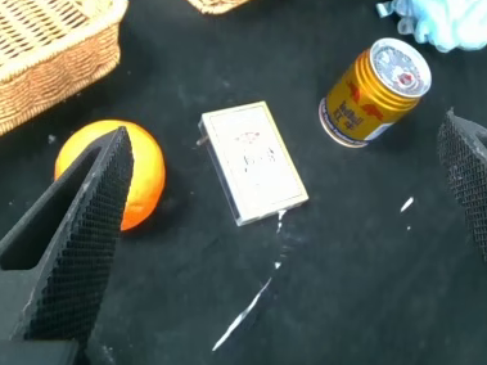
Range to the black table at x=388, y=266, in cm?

36.2 cm.

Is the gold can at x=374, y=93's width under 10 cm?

Yes.

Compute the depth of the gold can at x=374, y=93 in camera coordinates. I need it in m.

0.346 m.

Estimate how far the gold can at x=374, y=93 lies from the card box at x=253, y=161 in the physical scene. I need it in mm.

116 mm.

